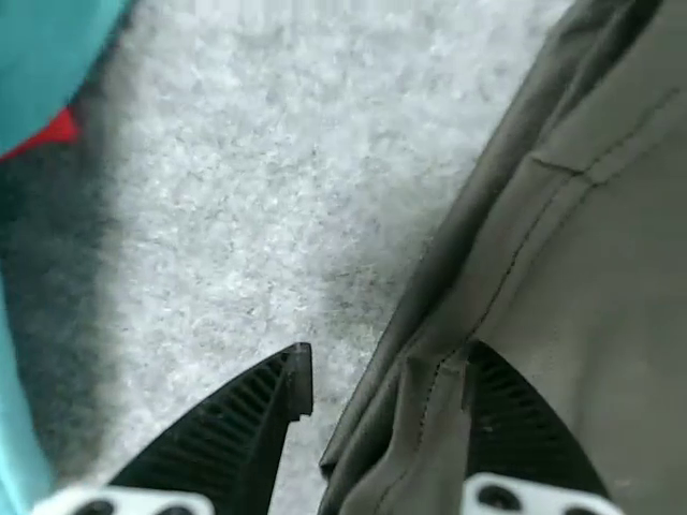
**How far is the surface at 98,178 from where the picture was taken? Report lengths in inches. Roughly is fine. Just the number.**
4

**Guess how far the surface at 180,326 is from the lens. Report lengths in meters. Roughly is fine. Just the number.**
0.13

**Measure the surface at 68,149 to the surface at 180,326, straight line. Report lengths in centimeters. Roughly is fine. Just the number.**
5

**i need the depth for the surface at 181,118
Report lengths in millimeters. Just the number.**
108

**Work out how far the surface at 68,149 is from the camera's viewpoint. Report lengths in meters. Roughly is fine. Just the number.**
0.11

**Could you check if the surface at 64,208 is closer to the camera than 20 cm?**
yes

